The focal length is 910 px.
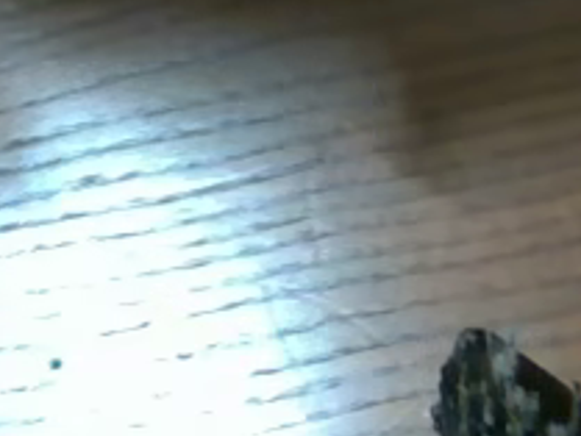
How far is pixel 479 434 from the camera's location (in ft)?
0.323

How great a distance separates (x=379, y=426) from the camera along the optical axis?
141 millimetres

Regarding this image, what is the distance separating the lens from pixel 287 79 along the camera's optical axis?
11.3cm

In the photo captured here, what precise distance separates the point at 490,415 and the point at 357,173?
37mm

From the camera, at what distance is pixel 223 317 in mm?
128

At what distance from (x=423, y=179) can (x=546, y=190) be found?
17 mm

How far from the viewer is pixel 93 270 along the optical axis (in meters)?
0.121

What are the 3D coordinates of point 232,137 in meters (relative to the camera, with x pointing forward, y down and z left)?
(0.116, -0.010, 0.008)

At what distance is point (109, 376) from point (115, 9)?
0.176 feet

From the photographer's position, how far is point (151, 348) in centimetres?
12.9

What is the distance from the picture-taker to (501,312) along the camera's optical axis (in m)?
0.135

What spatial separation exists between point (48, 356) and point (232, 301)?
0.027m

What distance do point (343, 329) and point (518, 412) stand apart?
45 mm

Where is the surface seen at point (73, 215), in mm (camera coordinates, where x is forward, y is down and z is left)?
(117, 0, 29)

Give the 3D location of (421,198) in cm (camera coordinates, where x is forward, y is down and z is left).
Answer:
(12.4, -0.3, -1.7)

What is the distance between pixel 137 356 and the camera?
129 millimetres

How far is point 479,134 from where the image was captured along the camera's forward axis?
0.121 m

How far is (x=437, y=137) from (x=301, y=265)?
0.98 inches
